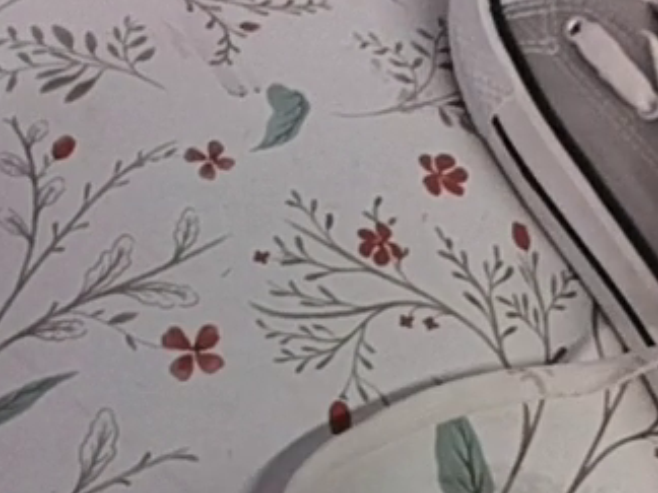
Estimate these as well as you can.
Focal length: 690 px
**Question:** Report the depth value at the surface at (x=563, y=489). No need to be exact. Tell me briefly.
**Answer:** About 16 centimeters from the camera.

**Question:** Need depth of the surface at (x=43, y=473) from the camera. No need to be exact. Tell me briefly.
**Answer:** Somewhere near 13 centimeters.

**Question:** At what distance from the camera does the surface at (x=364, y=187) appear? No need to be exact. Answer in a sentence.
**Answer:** The camera is 19 centimeters from the surface at (x=364, y=187).

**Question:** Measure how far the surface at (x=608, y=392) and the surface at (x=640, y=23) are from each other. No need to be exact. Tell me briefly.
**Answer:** Estimated: 12 centimeters.

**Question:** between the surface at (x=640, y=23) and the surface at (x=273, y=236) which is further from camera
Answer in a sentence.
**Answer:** It would be the surface at (x=640, y=23).

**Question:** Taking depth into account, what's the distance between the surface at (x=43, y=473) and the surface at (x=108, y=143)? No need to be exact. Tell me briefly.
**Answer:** 9 centimeters or so.

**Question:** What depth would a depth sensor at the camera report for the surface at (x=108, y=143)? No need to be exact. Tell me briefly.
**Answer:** About 17 centimeters from the camera.

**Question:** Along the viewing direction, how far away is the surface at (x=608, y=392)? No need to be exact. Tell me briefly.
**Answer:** Looks like 18 centimeters.

